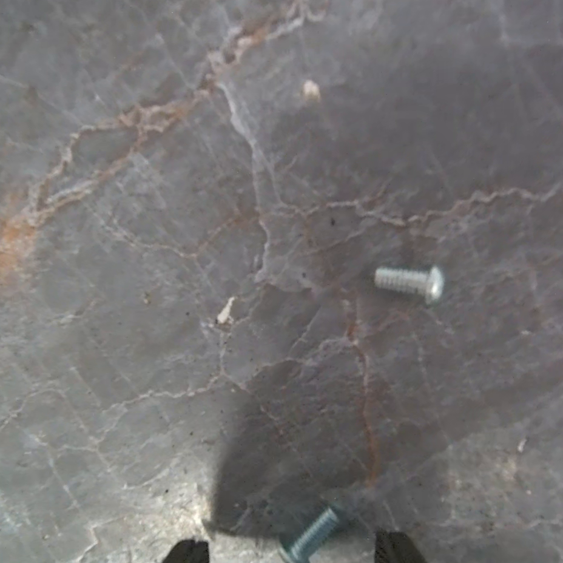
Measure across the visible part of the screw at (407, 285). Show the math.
True span: about 1.3 cm
Edges: (377, 286), (443, 284)
Span in pixels = sqrt((443 - 377)^2 + (286 - 284)^2) = 66 px
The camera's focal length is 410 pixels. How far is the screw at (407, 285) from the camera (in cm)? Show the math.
Depth = focal length * true span / span in pixels = 410 * 1.3 / 66 = 8.1 cm
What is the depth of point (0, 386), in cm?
10.9
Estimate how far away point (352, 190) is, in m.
0.089
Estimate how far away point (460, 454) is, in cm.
9.6
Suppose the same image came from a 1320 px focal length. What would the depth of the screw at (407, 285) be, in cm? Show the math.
Depth = focal length * true span / span in pixels = 1320 * 1.3 / 66 = 26.0 cm
